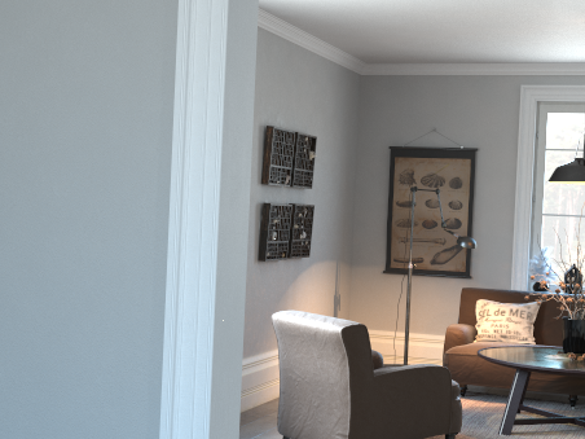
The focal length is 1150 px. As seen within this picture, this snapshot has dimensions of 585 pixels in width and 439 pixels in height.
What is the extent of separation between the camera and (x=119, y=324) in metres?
3.17

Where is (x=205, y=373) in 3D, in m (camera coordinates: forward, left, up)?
(3.07, 0.23, -0.41)

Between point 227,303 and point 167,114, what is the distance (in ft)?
1.78

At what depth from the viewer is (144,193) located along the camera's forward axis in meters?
3.14

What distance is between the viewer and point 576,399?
8.61 metres

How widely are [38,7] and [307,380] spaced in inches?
149

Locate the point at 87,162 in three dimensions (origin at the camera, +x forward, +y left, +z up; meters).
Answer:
(3.20, 0.58, 0.16)

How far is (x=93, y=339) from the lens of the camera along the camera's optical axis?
3.19 m

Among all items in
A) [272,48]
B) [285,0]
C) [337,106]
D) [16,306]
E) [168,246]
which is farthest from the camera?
[337,106]

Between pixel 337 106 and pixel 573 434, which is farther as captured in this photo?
pixel 337 106

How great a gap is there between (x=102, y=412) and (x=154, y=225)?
54 cm

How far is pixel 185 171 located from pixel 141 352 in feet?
1.69

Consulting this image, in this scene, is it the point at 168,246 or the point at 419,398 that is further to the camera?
the point at 419,398

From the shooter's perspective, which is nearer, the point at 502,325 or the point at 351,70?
the point at 502,325

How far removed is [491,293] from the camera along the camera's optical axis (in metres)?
9.45

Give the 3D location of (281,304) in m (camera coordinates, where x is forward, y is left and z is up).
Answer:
(8.65, 0.09, -0.64)

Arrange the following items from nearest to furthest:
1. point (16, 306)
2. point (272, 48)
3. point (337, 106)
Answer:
1. point (16, 306)
2. point (272, 48)
3. point (337, 106)

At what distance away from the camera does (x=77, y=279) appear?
3.21 metres

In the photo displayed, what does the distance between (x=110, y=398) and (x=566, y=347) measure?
203 inches

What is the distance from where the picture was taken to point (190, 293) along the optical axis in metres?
3.07

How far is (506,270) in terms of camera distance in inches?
394

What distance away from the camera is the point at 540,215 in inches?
392

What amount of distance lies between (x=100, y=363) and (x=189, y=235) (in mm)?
456
